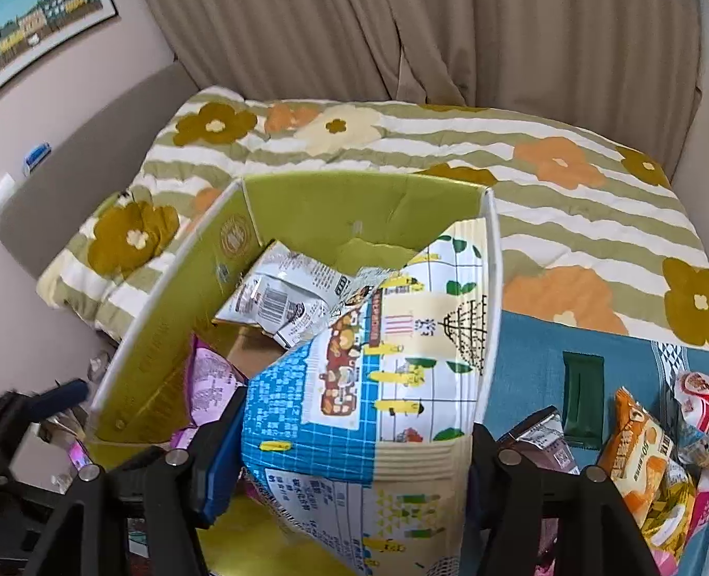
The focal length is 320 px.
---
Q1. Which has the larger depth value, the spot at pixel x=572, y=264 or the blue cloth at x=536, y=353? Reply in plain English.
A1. The spot at pixel x=572, y=264, it's more distant.

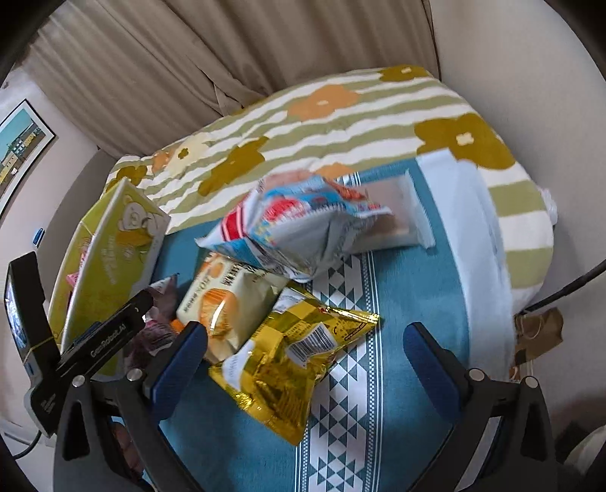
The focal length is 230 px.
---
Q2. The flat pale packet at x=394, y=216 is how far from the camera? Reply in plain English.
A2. The flat pale packet at x=394, y=216 sits about 18.0 centimeters away.

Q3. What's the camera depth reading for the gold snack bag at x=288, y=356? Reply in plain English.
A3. Maybe 13.7 centimeters.

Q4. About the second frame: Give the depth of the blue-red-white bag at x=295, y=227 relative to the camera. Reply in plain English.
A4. It's roughly 12.6 centimeters from the lens.

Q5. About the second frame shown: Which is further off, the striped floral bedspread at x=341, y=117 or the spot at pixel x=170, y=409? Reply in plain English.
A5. That would be the striped floral bedspread at x=341, y=117.

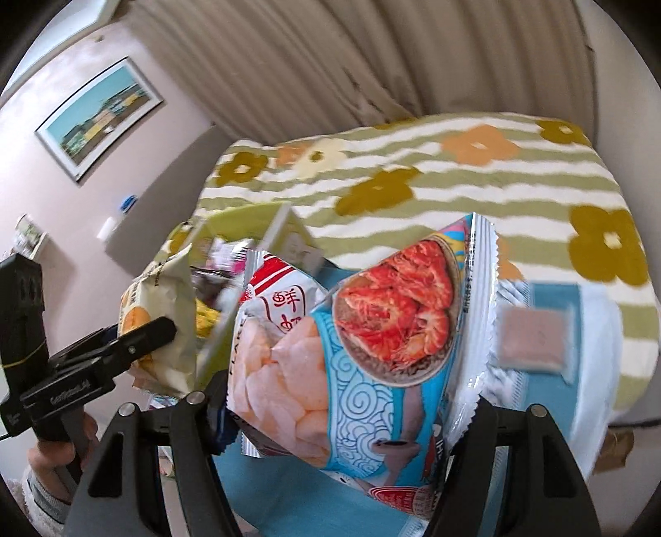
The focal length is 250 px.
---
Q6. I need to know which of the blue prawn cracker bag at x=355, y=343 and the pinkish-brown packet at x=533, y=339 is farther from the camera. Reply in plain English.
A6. It's the pinkish-brown packet.

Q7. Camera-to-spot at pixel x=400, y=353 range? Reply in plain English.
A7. Estimated at 6.4 centimeters.

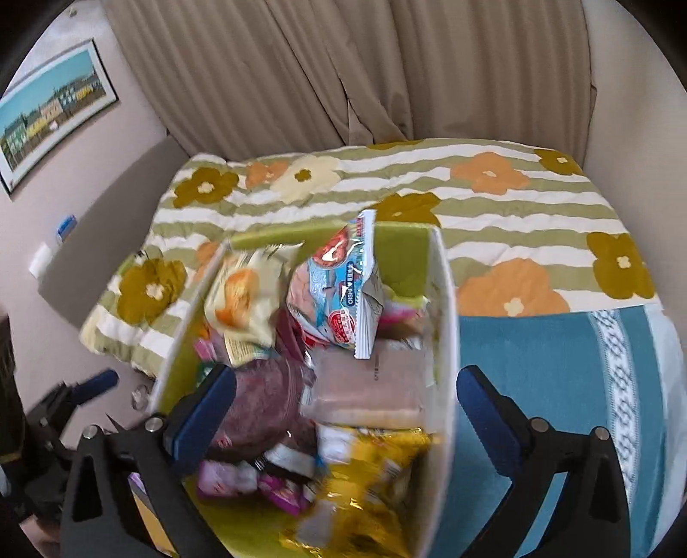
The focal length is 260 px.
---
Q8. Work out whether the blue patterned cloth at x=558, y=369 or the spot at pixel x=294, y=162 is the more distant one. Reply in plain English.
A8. The spot at pixel x=294, y=162 is further away.

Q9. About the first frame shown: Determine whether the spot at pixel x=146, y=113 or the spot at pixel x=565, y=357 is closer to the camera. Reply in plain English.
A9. The spot at pixel x=565, y=357, it seems.

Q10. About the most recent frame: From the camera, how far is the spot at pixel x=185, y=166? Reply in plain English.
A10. Roughly 99.9 centimeters.

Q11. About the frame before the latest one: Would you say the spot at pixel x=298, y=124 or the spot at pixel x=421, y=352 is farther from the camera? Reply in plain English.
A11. I think the spot at pixel x=298, y=124.

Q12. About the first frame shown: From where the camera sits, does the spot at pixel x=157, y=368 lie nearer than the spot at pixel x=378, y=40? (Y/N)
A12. Y

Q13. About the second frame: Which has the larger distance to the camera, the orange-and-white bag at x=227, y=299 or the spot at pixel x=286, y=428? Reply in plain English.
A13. the orange-and-white bag at x=227, y=299

